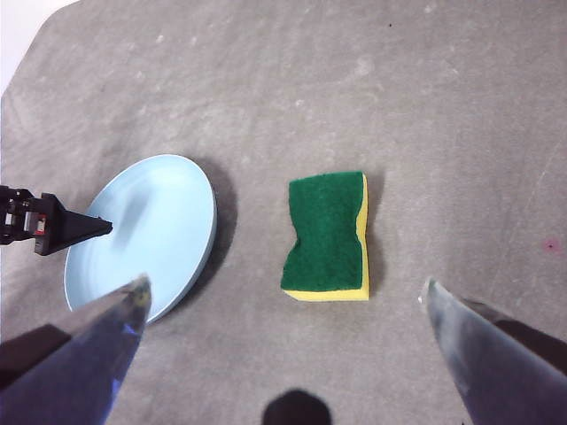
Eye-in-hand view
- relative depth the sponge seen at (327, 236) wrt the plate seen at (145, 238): -12.9 centimeters
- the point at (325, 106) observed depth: 40.9 centimeters
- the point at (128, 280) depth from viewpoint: 42.3 centimeters
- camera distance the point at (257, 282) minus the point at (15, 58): -51.0 centimeters
